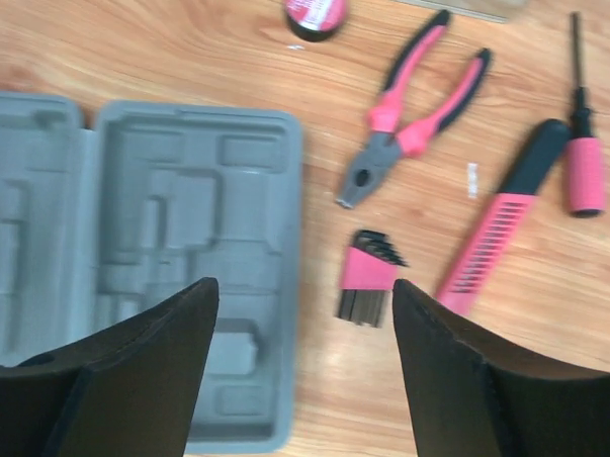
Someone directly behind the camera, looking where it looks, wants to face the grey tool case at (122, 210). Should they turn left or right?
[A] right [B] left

B

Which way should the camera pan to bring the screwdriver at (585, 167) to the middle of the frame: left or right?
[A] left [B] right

B

